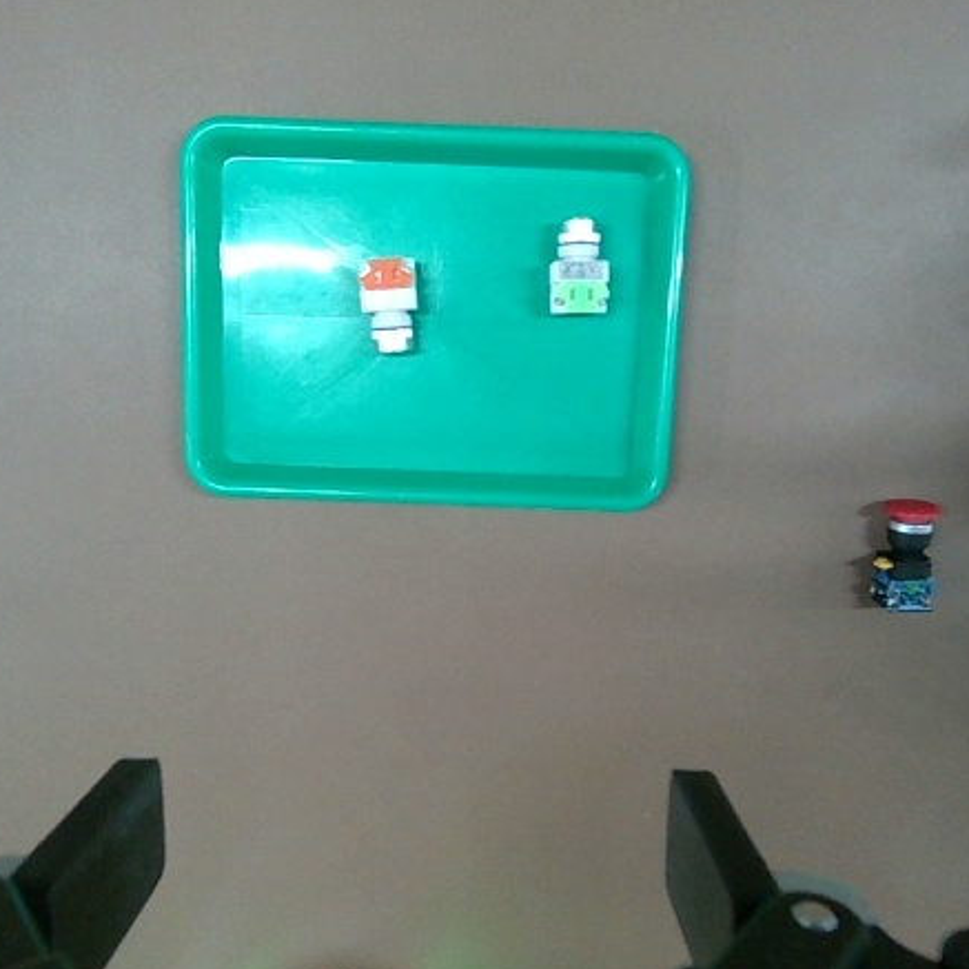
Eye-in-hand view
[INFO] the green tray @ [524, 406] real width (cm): 34
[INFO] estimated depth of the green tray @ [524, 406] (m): 0.62
